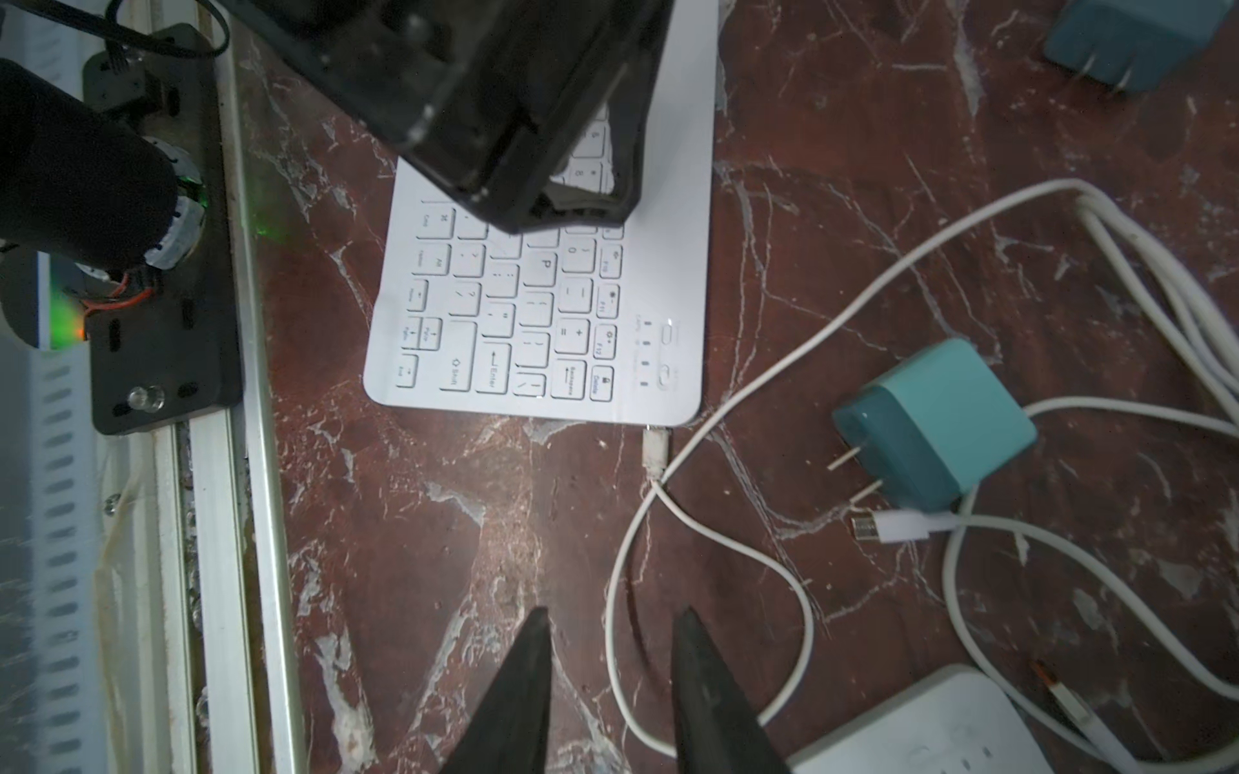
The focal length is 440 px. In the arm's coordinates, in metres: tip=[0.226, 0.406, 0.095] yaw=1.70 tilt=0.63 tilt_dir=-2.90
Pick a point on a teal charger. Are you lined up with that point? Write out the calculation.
Teal charger: at (936, 429)
Going straight down, the gripper lands at: (627, 553)
Error right in the image ~ 0.104 m
Error up in the image ~ 0.044 m
Image right, in the arm's axes = (cos(yaw), sin(yaw)) = (cos(1.70), sin(1.70)) = (-0.129, 0.992)
Image up, in the arm's axes = (-sin(yaw), cos(yaw)) = (-0.992, -0.129)
Move = error right * image right + error up * image up = 0.104 * (-0.129, 0.992) + 0.044 * (-0.992, -0.129) = (-0.057, 0.097) m
Goal = tip + move = (0.226, 0.406) + (-0.057, 0.097) = (0.169, 0.503) m
Length of the move = sqrt((-0.057)**2 + 0.097**2) = 0.113 m
Lined up (within 0.02 m)? 0.113 >= 0.02, so no
